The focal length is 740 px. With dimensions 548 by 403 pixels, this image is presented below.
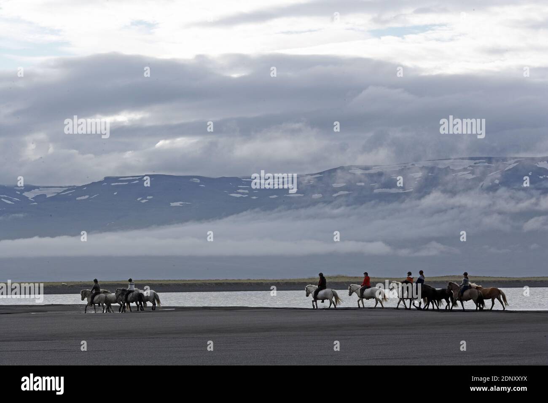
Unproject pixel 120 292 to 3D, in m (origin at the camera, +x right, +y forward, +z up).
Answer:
(-10.56, 51.22, -6.26)

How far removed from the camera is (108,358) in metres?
20.6

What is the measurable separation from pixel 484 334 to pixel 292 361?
1087 cm

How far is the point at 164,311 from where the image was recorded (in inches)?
2012

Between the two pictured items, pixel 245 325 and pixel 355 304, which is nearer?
pixel 245 325

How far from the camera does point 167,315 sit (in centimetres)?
4531

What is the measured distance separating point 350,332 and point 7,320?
2218cm

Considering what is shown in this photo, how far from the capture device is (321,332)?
29.9 m

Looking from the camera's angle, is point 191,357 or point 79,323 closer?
point 191,357

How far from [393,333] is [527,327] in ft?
22.0

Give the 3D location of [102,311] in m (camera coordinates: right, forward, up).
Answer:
(-12.24, 53.06, -7.84)

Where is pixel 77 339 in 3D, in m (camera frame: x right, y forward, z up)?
(-7.18, 27.12, -5.06)

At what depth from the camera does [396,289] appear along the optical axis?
53375mm

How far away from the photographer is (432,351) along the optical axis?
21.7 metres

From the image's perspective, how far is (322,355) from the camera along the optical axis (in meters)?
21.3

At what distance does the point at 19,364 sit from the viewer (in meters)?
19.3

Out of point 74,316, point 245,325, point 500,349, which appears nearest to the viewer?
point 500,349

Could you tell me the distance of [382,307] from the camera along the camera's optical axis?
5175 cm

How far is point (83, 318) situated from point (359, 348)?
2375 cm

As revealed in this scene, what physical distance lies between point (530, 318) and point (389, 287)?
14604 mm
